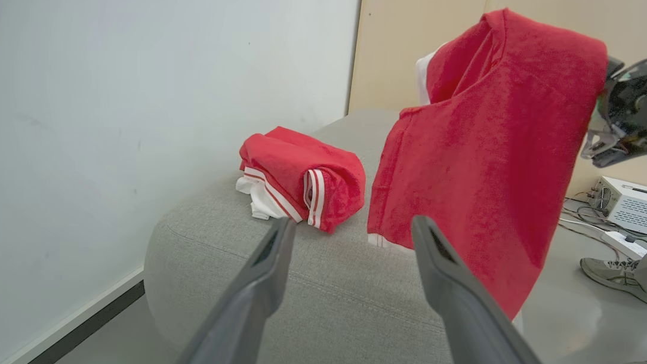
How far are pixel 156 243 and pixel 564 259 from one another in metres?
1.250

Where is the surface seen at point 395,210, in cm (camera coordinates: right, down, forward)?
(6.8, 2.7, 26.8)

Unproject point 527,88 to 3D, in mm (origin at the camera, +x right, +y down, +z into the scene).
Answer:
(138, -63, 186)

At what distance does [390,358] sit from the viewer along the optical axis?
30.9 cm

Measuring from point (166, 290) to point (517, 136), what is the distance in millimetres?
474

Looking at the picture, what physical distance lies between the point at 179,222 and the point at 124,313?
39.5 cm

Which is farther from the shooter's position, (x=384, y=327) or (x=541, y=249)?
(x=384, y=327)

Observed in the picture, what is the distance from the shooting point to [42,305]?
1.670ft

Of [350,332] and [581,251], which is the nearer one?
[350,332]

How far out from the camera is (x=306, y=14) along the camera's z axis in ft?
3.406

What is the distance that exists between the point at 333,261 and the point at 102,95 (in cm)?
50.1

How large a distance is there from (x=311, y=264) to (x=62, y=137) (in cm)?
46.3

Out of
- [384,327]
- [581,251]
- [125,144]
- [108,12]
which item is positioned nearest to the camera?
[384,327]

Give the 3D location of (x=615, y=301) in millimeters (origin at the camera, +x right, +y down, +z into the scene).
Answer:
(897, 364, 765)

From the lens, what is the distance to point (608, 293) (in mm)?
797

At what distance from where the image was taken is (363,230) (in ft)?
1.331

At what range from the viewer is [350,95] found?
1482 mm

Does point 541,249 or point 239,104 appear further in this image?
point 239,104

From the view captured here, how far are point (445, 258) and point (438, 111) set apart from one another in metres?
0.177

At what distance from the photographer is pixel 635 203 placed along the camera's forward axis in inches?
43.62

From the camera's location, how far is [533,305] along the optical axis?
2.481 feet

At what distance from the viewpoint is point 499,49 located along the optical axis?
193mm

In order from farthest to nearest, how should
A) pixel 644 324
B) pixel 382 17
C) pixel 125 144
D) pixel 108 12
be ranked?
pixel 382 17 → pixel 644 324 → pixel 125 144 → pixel 108 12
